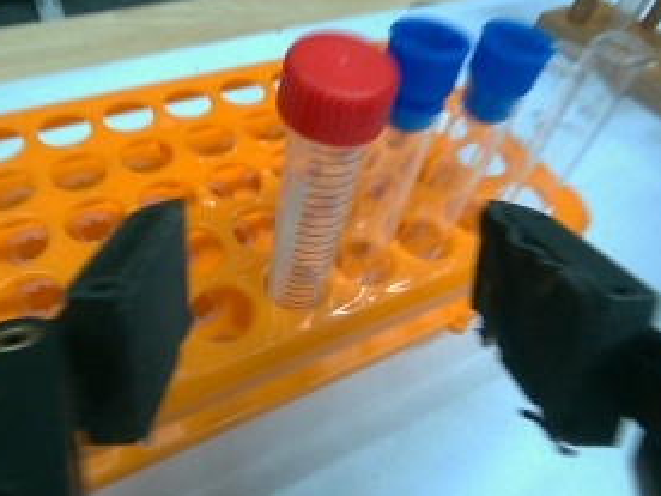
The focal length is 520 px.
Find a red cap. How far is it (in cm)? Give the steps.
Position in the image: (338, 77)
Endpoints: (283, 76), (390, 102)
Apparent size = √((390 − 283)² + (102 − 76)²) = 110 px
Physical size ≈ 1.9 cm
Depth = focal length × physical size ÷ apparent size = 520 × 1.9 ÷ 110 = 9.0 cm
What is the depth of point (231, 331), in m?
0.141
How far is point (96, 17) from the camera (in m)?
0.366
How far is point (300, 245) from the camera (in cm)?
12.2
